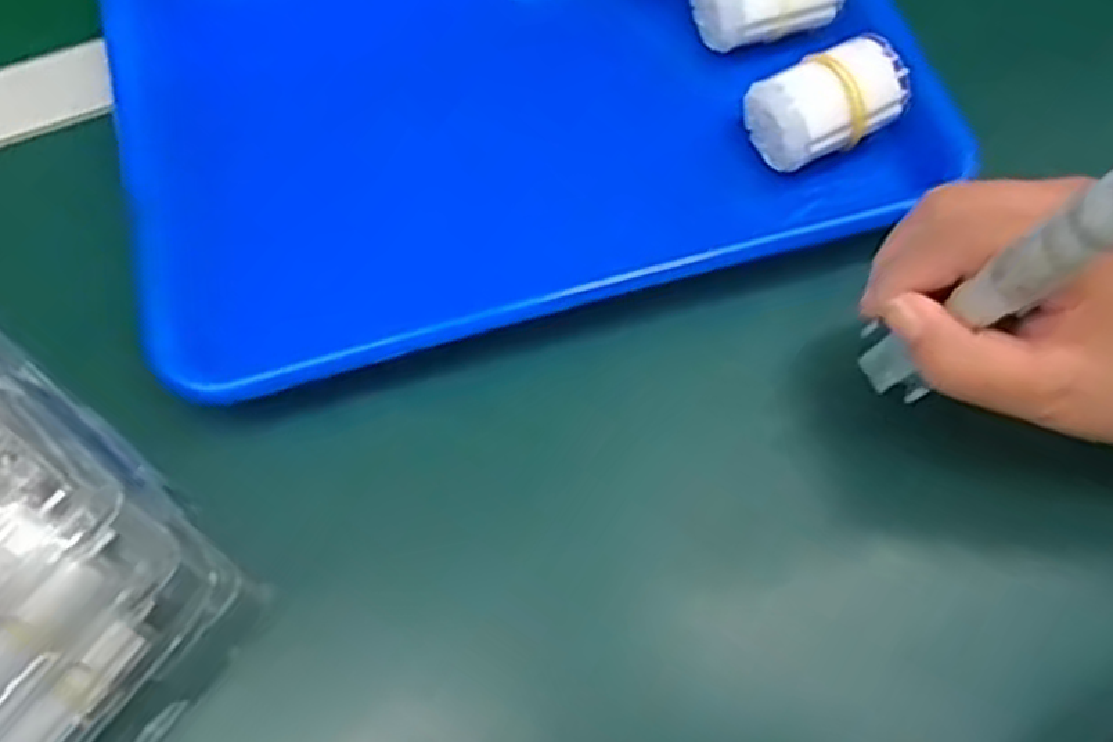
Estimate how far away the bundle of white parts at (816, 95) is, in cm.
43.8
